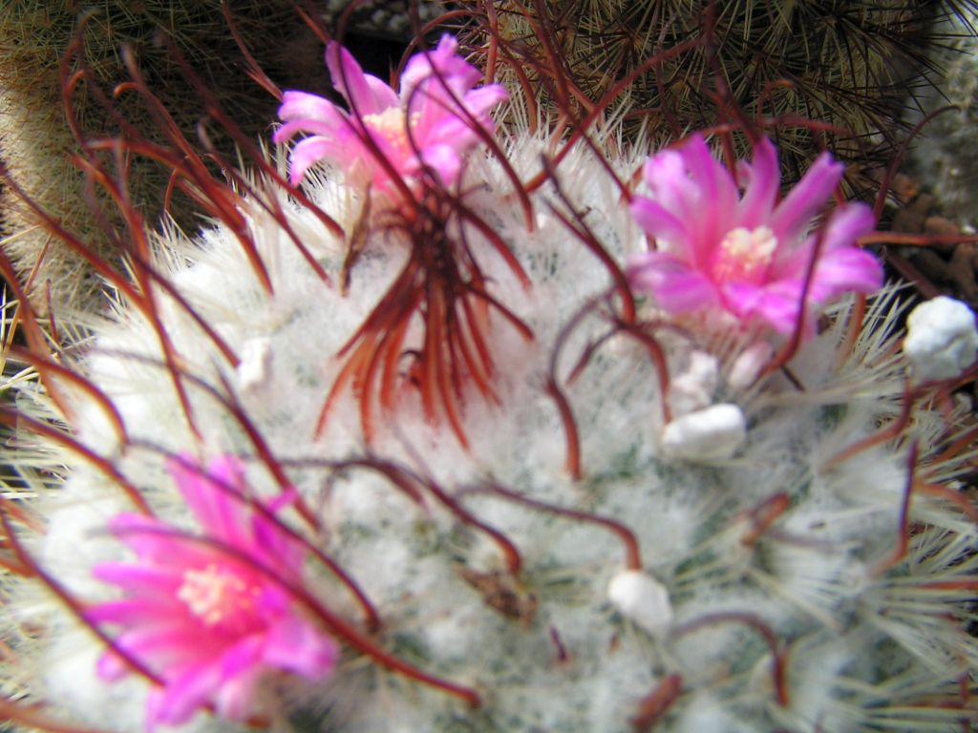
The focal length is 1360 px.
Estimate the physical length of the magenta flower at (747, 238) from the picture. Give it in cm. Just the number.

1.7

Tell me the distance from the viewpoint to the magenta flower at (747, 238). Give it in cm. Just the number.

9.3

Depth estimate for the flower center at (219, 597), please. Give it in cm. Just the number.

8.1

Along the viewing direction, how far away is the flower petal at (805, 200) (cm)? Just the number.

9.4

